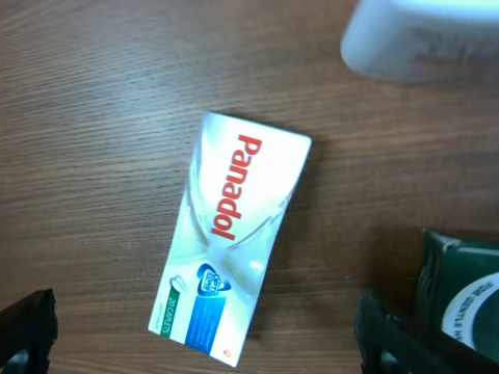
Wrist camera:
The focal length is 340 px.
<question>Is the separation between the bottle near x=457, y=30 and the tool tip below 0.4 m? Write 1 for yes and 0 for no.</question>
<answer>1</answer>
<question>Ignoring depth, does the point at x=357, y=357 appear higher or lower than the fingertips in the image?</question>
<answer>Lower.</answer>
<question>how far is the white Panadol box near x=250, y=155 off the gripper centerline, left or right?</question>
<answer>Right by 0.019 m.</answer>
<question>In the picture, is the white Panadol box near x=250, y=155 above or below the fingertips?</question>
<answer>Above.</answer>
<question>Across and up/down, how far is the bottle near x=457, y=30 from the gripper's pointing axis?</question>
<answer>Right by 0.106 m, up by 0.070 m.</answer>
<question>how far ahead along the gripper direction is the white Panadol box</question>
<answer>Roughly 0.069 m.</answer>
